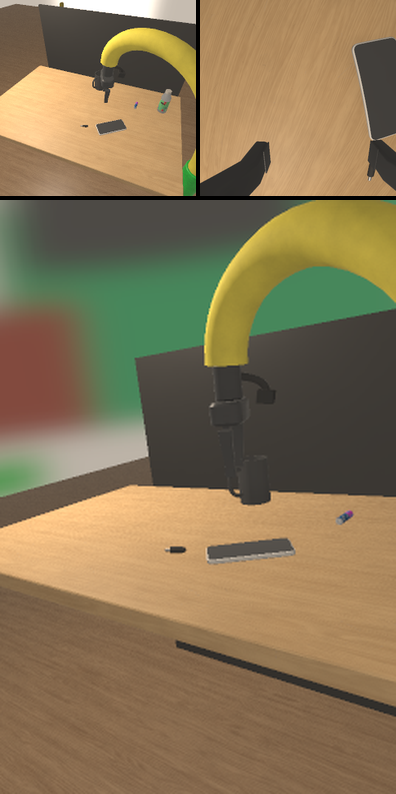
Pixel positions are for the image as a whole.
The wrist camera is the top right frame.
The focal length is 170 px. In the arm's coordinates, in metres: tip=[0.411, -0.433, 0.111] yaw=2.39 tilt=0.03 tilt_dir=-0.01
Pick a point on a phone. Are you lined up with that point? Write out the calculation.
Phone: pixel (382, 86)
Going straight down, the gripper lands at: (315, 110)
Offset right in the image ≈ 0.092 m
Offset up in the image ≈ 0.035 m
Image right, in the arm's axes = (cos(yaw), sin(yaw)) = (cos(2.39), sin(2.39)) = (-0.731, 0.683)
Image up, in the arm's axes = (-sin(yaw), cos(yaw)) = (-0.683, -0.731)
Move = offset right × image right + offset up × image up = 0.092 × (-0.731, 0.683) + 0.035 × (-0.683, -0.731) = (-0.091, 0.037) m
New position = tip + move = (0.411, -0.433) + (-0.091, 0.037) = (0.320, -0.396) m
Distance to move = √((-0.091)² + 0.037²) = 0.098 m
Lined up (within 0.02 m)? 0.098 ≥ 0.02, so no
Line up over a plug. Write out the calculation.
Plug: pixel (370, 172)
Going straight down, the gripper lands at: (315, 110)
Offset right in the image ≈ 0.089 m
Offset up in the image ≈ -0.101 m
Image right, in the arm's axes = (cos(yaw), sin(yaw)) = (cos(2.39), sin(2.39)) = (-0.731, 0.683)
Image up, in the arm's axes = (-sin(yaw), cos(yaw)) = (-0.683, -0.731)
Move = offset right × image right + offset up × image up = 0.089 × (-0.731, 0.683) + (-0.101) × (-0.683, -0.731) = (0.004, 0.135) m
New position = tip + move = (0.411, -0.433) + (0.004, 0.135) = (0.415, -0.298) m
Distance to move = √(0.004² + 0.135²) = 0.135 m
Lined up before moving (within 0.02 m)? 0.135 ≥ 0.02, so no
